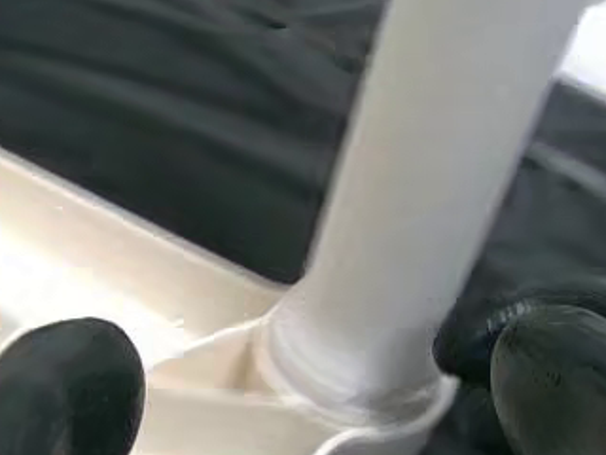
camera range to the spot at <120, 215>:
25.7cm.
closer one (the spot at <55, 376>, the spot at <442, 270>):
The spot at <55, 376>.
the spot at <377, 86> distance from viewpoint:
14.8cm.
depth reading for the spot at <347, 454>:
17.6cm.
